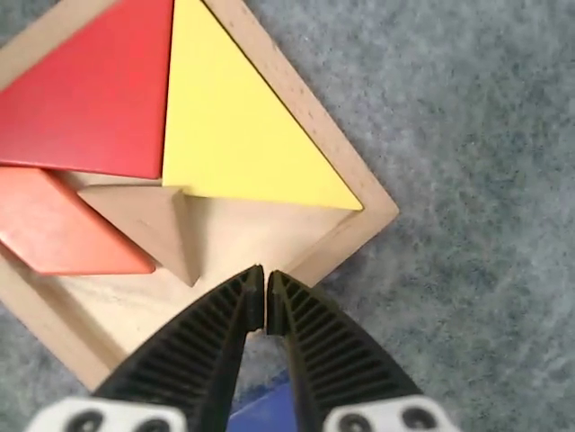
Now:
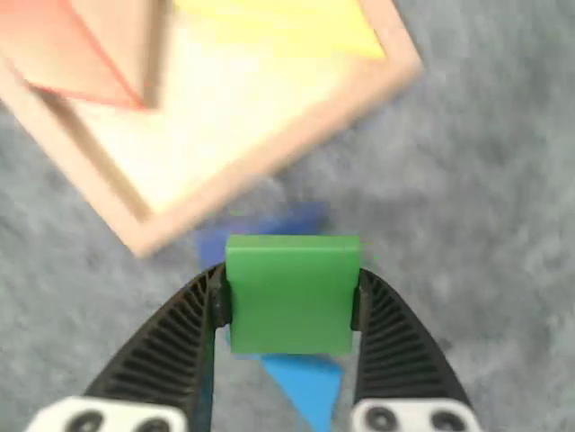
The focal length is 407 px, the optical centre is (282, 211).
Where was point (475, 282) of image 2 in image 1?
[486, 405]
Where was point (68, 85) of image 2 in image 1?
[57, 271]
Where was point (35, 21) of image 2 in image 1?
[23, 215]
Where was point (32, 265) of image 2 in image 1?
out of view
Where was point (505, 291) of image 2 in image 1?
[517, 410]
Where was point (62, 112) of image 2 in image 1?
[51, 293]
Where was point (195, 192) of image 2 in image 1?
hidden
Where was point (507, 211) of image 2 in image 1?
[504, 330]
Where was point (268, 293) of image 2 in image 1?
out of view
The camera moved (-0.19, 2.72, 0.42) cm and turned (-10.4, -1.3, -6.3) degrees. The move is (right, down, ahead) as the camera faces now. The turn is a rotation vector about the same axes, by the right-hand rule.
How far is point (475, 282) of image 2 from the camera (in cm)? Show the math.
Same point in image 1: (486, 405)
Lens distortion: small
With the camera's turn undone = (486, 405) rotated by (10.4, 1.3, 6.3) degrees = (466, 342)
Shift in y = 342 − 282 = 60 px
Pixels from centre = 342 − 211 = 131 px
Depth = (focal length × move down − pixels from centre × move ahead) / shift = (407 × 2.72 − 131 × 0.42) / 60 = (1107.04 − 55.02) / 60 = 1052.02 / 60 = 17.5 cm
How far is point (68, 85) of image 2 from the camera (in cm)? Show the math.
Same point in image 1: (57, 271)
Lens distortion: small
With the camera's turn undone = (57, 271) rotated by (10.4, 1.3, 6.3) degrees = (69, 172)
Shift in y = 172 − 85 = 87 px
Pixels from centre = 172 − 211 = -39 px
Depth = (focal length × move down − pixels from centre × move ahead) / shift = (407 × 2.72 − (-39) × 0.42) / 87 = (1107.04 − (-16.38)) / 87 = 1123.42 / 87 = 12.9 cm
